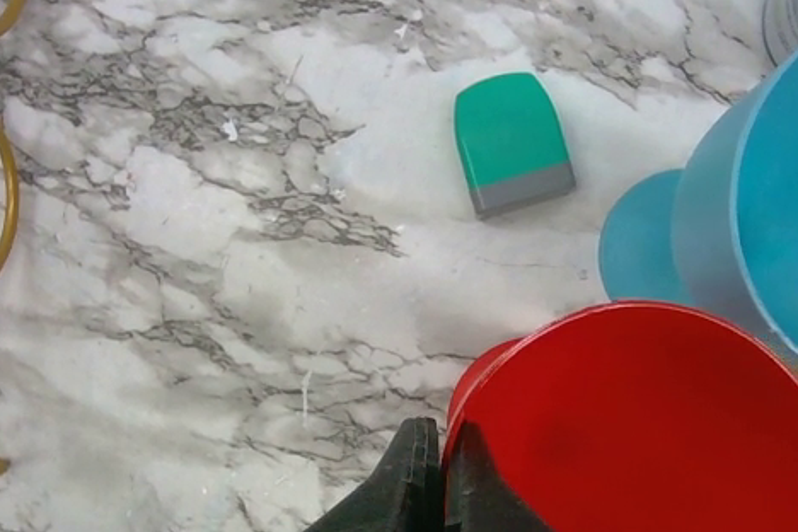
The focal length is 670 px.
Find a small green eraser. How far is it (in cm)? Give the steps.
Pixel: (510, 142)
Opposite edges: (491, 77), (528, 203)
Apparent size = √((528 − 491)² + (203 − 77)²) = 131 px
Physical size ≈ 5.3 cm
Depth = focal length × physical size ÷ apparent size = 670 × 5.3 ÷ 131 = 27.1 cm
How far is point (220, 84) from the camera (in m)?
0.291
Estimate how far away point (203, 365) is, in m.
0.300
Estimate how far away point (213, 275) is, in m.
0.298
